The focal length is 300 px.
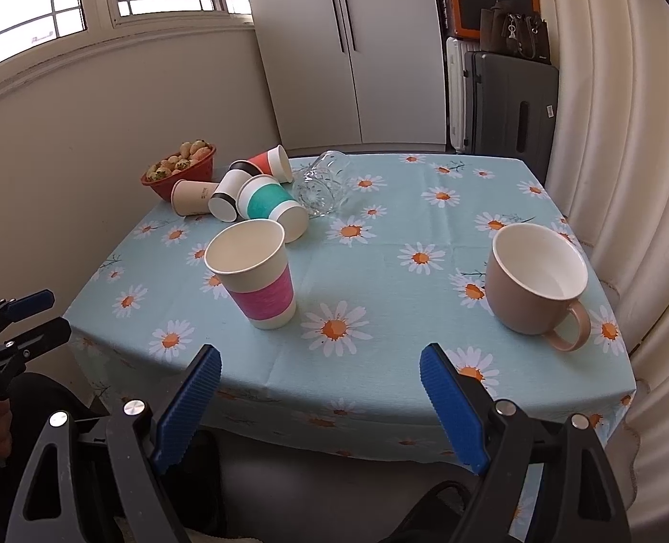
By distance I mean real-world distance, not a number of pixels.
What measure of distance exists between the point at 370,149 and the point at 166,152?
3.886ft

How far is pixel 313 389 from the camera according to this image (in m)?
0.236

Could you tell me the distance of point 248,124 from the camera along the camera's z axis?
4.563 ft

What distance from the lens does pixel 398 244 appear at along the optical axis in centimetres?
35.9

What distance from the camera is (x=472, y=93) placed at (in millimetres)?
1002

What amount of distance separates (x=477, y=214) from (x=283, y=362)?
0.326 metres

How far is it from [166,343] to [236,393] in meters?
0.105

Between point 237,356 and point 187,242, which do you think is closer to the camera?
point 237,356

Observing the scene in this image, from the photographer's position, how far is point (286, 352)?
26.7cm

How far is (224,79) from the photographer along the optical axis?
3.653ft

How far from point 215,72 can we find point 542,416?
5.026 feet

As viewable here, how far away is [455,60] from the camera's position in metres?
1.069

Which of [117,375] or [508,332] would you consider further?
[117,375]

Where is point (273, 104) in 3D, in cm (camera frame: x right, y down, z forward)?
(-36.2, -102.5, 156.4)

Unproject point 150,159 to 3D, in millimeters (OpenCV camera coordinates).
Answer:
(-625, -390, 811)

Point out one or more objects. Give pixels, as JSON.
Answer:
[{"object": "beige mug", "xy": [535, 282]}]

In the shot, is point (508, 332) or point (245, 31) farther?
point (245, 31)

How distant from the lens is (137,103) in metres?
0.688
